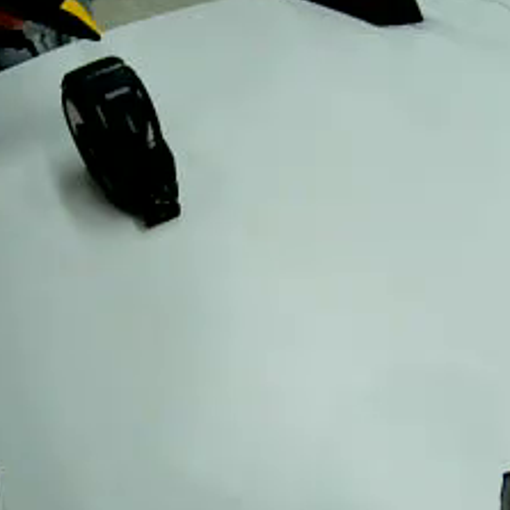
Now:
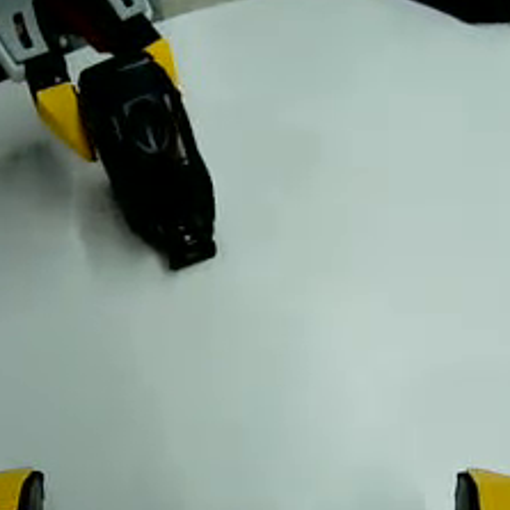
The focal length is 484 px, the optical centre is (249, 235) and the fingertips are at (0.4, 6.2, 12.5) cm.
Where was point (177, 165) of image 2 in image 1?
[146, 147]
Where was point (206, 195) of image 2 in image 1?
[171, 171]
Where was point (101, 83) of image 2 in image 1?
[81, 81]
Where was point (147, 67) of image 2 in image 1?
[123, 69]
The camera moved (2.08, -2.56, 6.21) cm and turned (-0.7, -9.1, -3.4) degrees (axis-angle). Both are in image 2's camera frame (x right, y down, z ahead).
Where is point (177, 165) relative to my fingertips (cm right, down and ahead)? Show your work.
Match in image 1: (146, 147)
Lens distortion: small
Corrected for the turn = (146, 147) rotated by (0.7, 9.1, 3.4) degrees = (230, 139)
Parallax in x = 230 − 177 = 53 px
Pixels from centre = 230 − 249 = -19 px
Depth = (focal length × move right − pixels from centre × move ahead) / parallax = (484 × 2.08 − (-19) × 6.21) / 53 = (1006.72 − (-117.99)) / 53 = 1124.71 / 53 = 21.2 cm
Right of the camera = (x − centre x) × depth / focal length = (177 − 249) × 21.2 / 484 = -3.2 cm
Down from the camera = (y − centre y) × depth / focal length = (165 − 235) × 21.2 / 484 = -3.1 cm
Offset = (right, down, depth) − fingertips = (-3.2, -3.1, 21.2) − (0.4, 6.2, 12.5) = (-3.6, -9.3, 8.7) cm
Would the fingertips close on that exact spot? no
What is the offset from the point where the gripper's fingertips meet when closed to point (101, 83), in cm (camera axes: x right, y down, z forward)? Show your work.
Match in image 1: (81, 81)
Lens distortion: large, but it mostly cancels out here
Corrected for the turn = (81, 81) rotated by (0.7, 9.1, 3.4) degrees = (172, 74)
Parallax in x = 172 − 101 = 71 px
Pixels from centre = 172 − 249 = -77 px
Depth = (focal length × move right − pixels from centre × move ahead) / parallax = (484 × 2.08 − (-77) × 6.21) / 71 = (1006.72 − (-478.17)) / 71 = 1484.89 / 71 = 20.9 cm
Right of the camera ≈ -6.9 cm
Down from the camera ≈ -7.1 cm
Offset = (right, down, depth) − fingertips = (-6.9, -7.1, 20.9) − (0.4, 6.2, 12.5) = (-7.3, -13.3, 8.4) cm
Would the fingertips close on that exact spot? no
